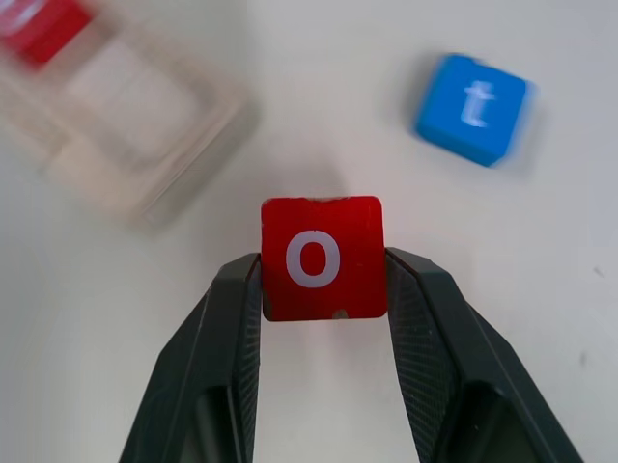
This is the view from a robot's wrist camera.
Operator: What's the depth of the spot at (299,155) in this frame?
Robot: About 13.2 centimetres
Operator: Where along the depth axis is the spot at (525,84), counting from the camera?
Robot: About 12.3 centimetres
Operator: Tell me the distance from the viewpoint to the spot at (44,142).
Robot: About 13.2 centimetres
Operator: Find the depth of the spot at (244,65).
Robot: About 13.7 centimetres
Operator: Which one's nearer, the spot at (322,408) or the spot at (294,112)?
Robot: The spot at (322,408)
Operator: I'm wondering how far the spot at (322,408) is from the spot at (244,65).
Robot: About 11.6 centimetres
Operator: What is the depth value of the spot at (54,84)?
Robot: About 13.6 centimetres
